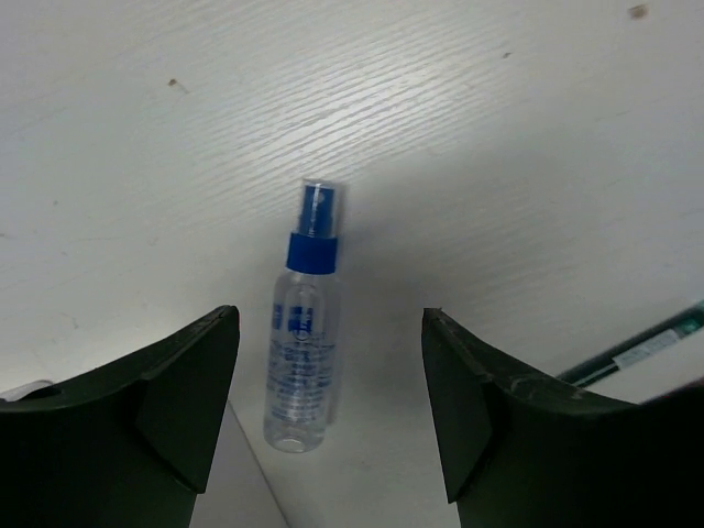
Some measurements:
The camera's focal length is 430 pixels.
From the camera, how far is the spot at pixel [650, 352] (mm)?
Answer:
209 mm.
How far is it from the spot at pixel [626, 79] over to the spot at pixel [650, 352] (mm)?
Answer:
129 mm.
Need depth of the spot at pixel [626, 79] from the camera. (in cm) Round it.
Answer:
19 cm.
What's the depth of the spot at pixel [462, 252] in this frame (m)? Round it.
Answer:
0.21 m.
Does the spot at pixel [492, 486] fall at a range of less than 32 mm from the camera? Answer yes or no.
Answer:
No.
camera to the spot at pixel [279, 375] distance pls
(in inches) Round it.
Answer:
8 in.
